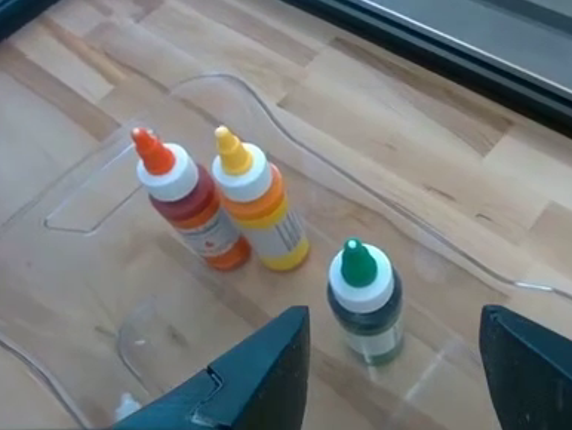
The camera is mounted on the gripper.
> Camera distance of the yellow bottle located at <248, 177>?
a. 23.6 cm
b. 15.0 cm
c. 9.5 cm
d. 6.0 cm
a. 23.6 cm
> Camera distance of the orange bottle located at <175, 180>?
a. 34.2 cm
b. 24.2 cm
b. 24.2 cm
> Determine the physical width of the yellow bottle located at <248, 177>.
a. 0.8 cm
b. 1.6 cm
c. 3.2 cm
c. 3.2 cm
